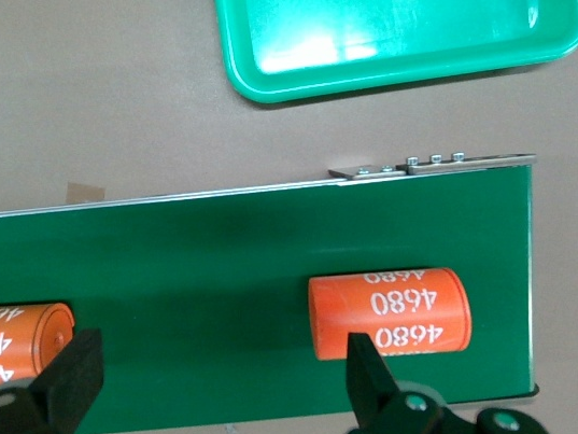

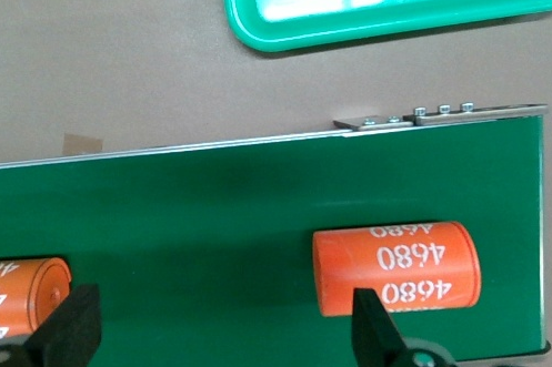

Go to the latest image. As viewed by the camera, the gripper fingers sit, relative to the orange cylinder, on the left.
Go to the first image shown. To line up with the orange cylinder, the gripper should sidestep right.
